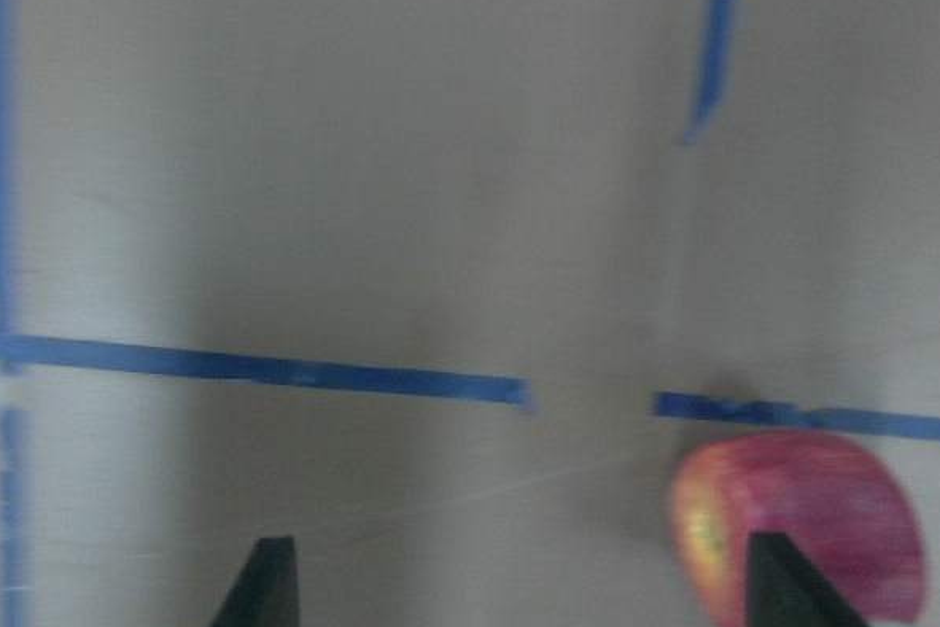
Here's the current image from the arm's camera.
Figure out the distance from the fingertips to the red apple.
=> ~16.4 centimetres
